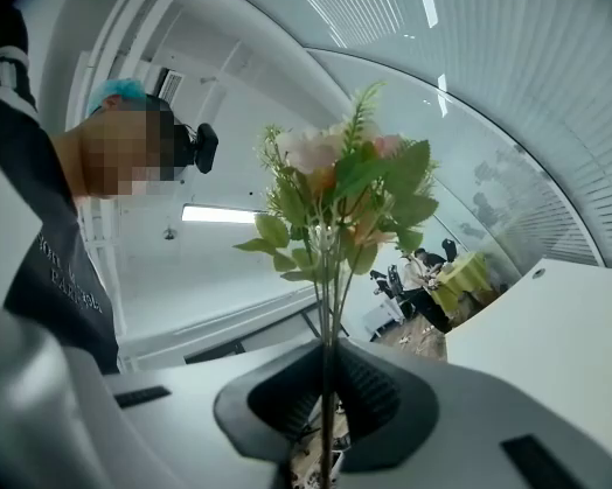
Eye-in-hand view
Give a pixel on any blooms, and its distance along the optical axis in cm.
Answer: (340, 187), 11 cm
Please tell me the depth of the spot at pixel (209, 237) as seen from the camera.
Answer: ~259 cm.
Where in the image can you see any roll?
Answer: I don't see the roll anywhere in the frame.
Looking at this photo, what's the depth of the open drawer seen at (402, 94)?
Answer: I can't find the open drawer in this picture.
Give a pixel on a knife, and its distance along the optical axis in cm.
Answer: I don't see the knife anywhere in the frame.
